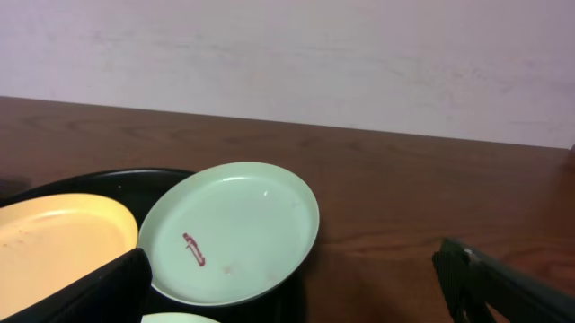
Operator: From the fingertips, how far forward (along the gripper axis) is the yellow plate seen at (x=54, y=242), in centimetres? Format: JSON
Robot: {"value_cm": 16.9}
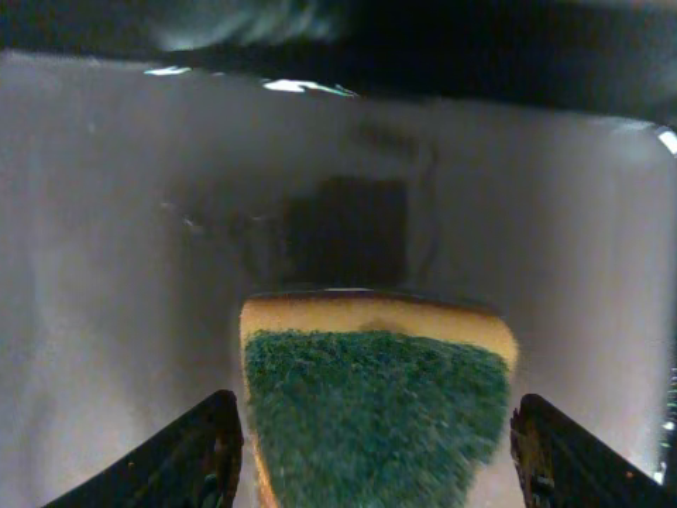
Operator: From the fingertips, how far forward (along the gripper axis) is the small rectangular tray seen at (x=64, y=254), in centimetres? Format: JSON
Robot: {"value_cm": 2.1}
